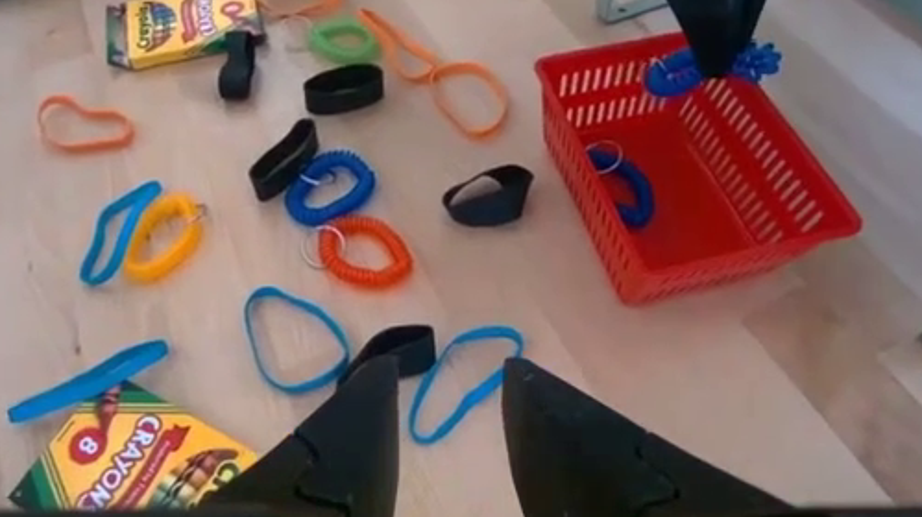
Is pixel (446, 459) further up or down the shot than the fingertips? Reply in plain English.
Pixel (446, 459) is further down in the shot.
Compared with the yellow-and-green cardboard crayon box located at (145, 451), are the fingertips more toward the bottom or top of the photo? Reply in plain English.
The fingertips are nearer the top of the photo than the yellow-and-green cardboard crayon box located at (145, 451).
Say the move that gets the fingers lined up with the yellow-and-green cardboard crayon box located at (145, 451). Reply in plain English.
Correction is 5.2 inches to the left and 4.6 inches down.
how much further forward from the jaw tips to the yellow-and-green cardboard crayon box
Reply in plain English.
That'd be 5.5 inches.
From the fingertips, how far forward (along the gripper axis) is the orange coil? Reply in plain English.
Looks like 9.4 inches.
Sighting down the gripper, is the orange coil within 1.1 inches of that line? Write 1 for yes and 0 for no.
0
